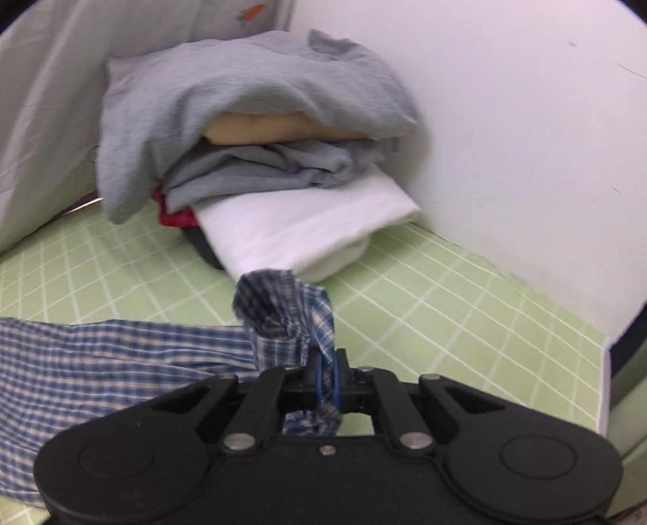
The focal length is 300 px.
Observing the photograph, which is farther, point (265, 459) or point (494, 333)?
point (494, 333)

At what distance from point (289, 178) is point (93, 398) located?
24.6 centimetres

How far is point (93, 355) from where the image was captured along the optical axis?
0.175 m

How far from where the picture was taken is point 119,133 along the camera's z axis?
201 mm

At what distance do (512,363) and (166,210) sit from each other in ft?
1.186

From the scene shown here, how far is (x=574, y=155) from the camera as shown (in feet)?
0.718

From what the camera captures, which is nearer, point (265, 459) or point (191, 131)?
point (265, 459)

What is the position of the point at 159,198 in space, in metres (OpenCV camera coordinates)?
(-0.174, -0.083, 0.261)

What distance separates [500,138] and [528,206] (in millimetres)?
82

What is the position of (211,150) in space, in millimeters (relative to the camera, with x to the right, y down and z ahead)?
(-102, -110, 223)

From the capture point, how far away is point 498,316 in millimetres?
274

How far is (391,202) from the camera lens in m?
0.298

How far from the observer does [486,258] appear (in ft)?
1.132

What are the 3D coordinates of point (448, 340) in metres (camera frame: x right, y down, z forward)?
(0.101, 0.052, 0.246)

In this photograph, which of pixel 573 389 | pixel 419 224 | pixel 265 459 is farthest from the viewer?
pixel 419 224

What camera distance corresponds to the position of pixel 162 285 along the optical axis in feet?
0.836

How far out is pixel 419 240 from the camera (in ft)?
1.198

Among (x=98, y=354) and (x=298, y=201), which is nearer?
(x=98, y=354)

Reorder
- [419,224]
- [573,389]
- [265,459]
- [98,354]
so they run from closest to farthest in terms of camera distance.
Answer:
1. [265,459]
2. [98,354]
3. [573,389]
4. [419,224]

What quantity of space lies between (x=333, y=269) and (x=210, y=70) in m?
0.214

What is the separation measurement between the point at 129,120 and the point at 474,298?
1.249ft

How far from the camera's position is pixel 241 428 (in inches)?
2.43

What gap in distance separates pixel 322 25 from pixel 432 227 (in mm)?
347
